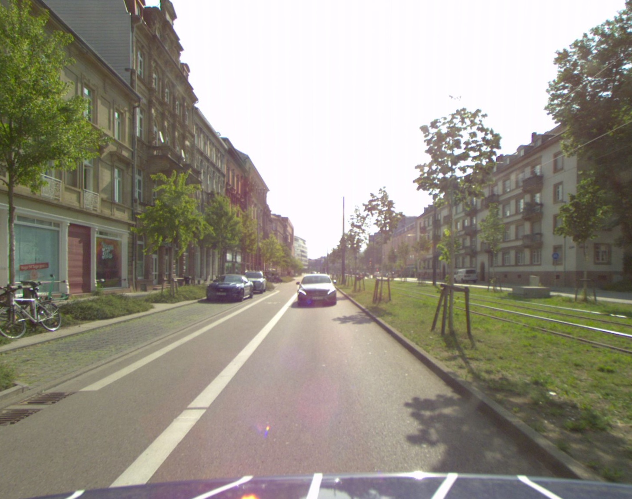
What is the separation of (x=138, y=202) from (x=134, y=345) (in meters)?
18.2

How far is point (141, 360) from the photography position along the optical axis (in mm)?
7897

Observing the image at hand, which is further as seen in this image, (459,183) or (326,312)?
(326,312)

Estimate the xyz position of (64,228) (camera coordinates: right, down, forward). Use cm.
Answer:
(-1151, -88, 1838)

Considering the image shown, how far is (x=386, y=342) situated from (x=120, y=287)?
66.3 feet

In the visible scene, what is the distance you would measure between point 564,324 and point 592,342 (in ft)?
11.3

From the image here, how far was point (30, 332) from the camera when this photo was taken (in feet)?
29.5

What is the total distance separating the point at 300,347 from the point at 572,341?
6173 mm

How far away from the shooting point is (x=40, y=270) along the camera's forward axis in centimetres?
1700

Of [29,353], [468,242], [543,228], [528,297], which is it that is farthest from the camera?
[468,242]

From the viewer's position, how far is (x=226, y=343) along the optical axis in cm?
950

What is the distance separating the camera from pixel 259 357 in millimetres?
7820

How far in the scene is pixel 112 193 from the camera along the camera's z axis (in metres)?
22.6

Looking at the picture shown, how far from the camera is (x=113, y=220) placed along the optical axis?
22271 mm

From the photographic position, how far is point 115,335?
1037 centimetres

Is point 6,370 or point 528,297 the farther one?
point 528,297

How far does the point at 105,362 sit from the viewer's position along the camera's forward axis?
7.53m

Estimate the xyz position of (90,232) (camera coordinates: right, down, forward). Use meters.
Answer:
(-11.59, -0.79, 20.59)

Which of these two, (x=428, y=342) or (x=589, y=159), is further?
(x=589, y=159)

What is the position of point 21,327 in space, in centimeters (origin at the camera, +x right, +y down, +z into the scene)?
(-655, 175, 877)

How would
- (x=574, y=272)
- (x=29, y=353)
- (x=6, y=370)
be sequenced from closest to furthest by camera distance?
1. (x=6, y=370)
2. (x=29, y=353)
3. (x=574, y=272)

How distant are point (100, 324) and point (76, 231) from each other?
390 inches

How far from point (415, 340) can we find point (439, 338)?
56cm
